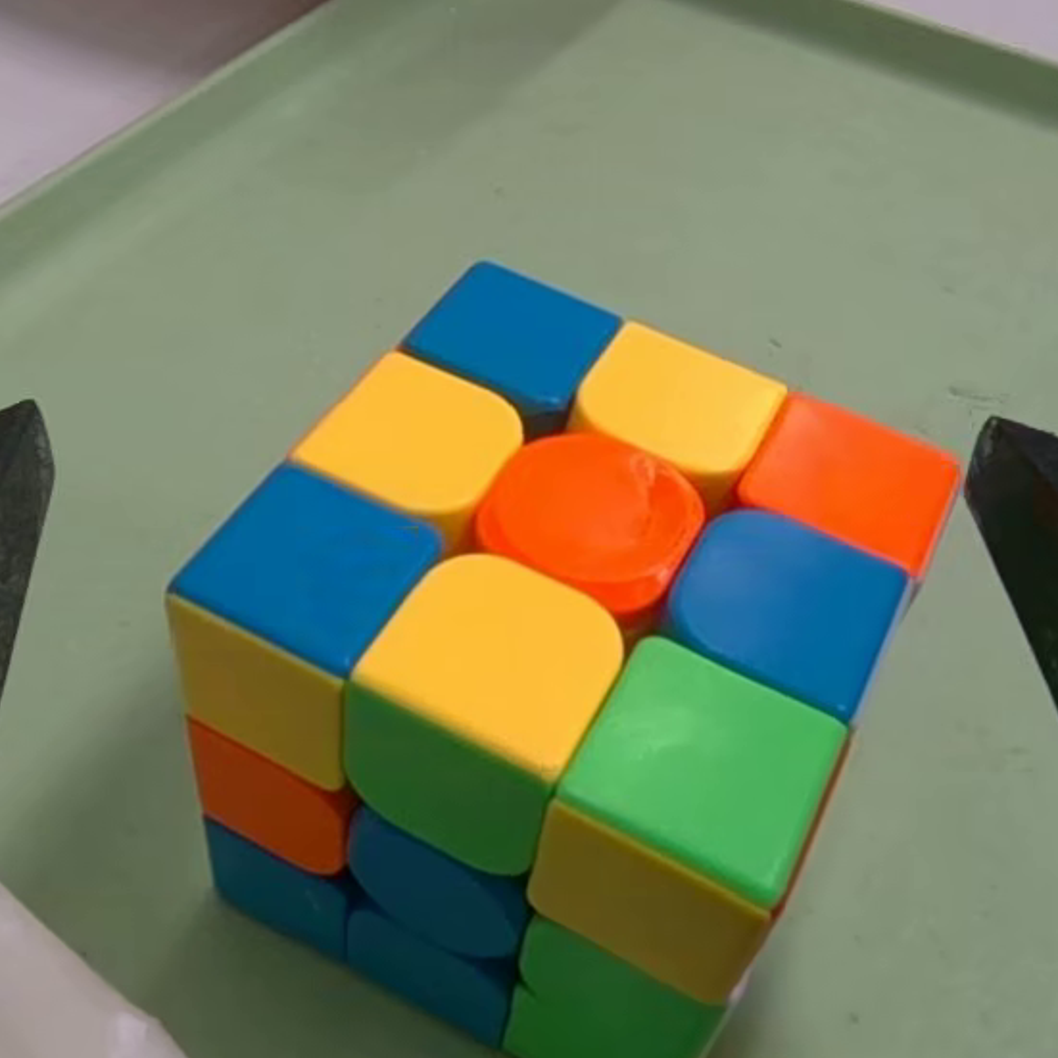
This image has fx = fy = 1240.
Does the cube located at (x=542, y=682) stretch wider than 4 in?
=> No
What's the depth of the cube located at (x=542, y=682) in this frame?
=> I'd say 9.8 cm.
